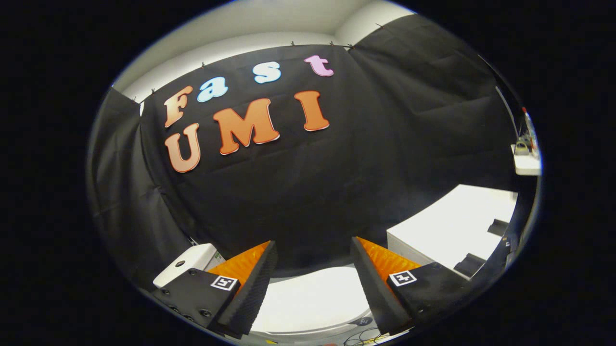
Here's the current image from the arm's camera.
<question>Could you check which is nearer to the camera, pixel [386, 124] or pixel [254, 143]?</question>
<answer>Pixel [254, 143].</answer>
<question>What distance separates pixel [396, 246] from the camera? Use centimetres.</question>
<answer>42.9 cm.</answer>
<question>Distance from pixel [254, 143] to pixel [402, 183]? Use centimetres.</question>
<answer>107.8 cm.</answer>
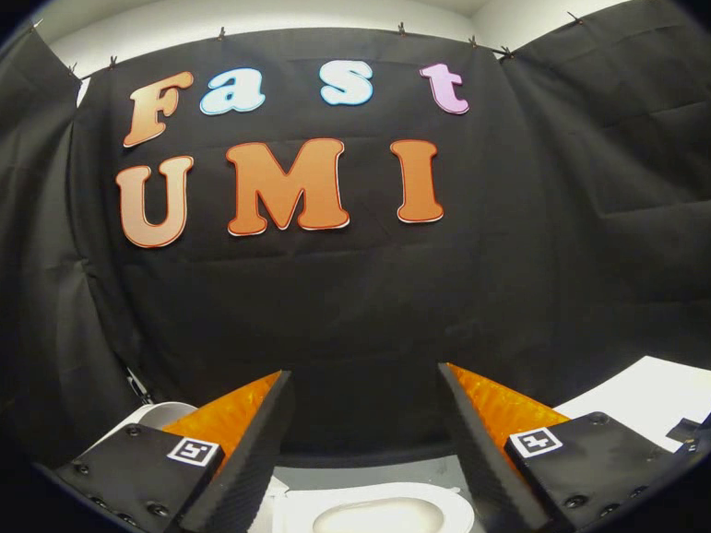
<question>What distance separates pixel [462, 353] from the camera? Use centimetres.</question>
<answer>100.0 cm.</answer>
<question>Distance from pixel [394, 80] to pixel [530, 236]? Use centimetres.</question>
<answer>91.7 cm.</answer>
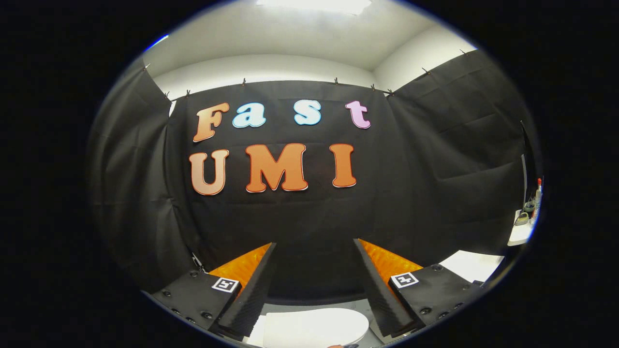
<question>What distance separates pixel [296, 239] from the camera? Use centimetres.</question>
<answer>91.8 cm.</answer>
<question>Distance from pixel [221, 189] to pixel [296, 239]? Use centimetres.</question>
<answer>60.3 cm.</answer>
